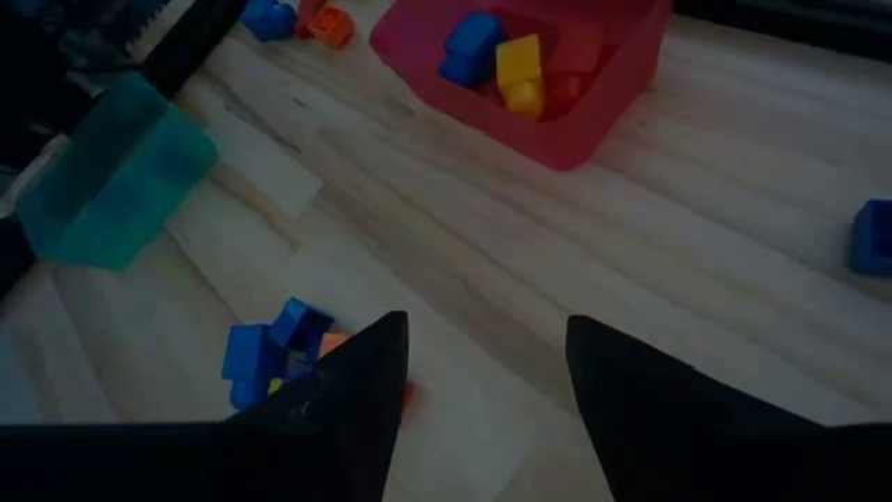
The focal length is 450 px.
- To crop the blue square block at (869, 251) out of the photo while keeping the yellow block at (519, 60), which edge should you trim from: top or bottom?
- Bottom
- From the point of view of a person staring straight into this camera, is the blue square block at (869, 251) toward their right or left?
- Left
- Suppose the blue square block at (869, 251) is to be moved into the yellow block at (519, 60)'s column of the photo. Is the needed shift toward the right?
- No
